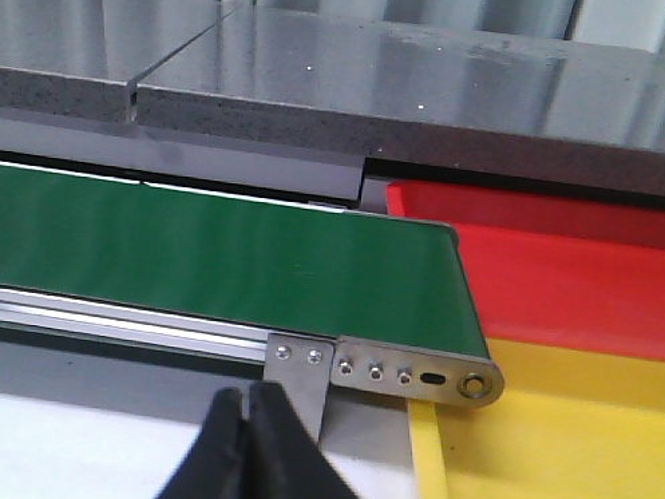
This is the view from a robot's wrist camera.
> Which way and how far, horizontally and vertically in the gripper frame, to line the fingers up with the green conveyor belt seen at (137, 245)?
Move 6.7 cm left and 5.9 cm down.
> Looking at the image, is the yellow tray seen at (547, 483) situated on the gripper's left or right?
Right, judging by the image.
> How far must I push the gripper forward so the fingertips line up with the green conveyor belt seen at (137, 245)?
26.8 cm from the fingertips.
